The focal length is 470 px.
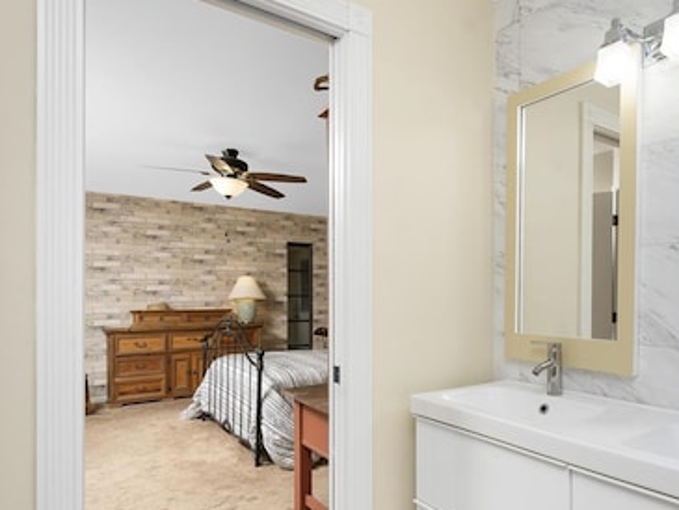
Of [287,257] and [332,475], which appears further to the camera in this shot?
[287,257]

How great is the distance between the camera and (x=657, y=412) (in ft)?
4.55

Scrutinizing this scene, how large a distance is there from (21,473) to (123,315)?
552 centimetres

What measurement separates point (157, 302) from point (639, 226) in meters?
6.02

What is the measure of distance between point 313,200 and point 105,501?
4.46 meters

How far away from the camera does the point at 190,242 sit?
6781 mm

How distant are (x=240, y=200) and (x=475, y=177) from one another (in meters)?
5.17

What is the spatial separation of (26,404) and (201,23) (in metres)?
2.21

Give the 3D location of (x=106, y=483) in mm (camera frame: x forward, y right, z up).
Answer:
(3488, -1624, -1641)

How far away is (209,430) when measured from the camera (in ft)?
15.7

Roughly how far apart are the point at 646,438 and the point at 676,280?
522 mm

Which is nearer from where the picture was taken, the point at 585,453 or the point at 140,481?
the point at 585,453

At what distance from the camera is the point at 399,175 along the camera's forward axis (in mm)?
1862

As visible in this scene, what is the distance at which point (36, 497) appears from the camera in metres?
1.17

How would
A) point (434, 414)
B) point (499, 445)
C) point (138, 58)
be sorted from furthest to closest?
point (138, 58) → point (434, 414) → point (499, 445)

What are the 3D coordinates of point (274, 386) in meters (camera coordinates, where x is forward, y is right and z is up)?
(3.77, -0.49, -1.06)

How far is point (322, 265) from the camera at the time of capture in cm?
757

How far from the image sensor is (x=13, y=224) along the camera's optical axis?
119 cm

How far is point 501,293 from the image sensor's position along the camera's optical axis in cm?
205

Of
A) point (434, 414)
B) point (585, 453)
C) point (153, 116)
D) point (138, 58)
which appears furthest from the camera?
point (153, 116)

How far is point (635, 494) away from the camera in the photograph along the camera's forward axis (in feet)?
3.29

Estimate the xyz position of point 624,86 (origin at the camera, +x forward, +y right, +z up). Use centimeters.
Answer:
(160, 101, 59)
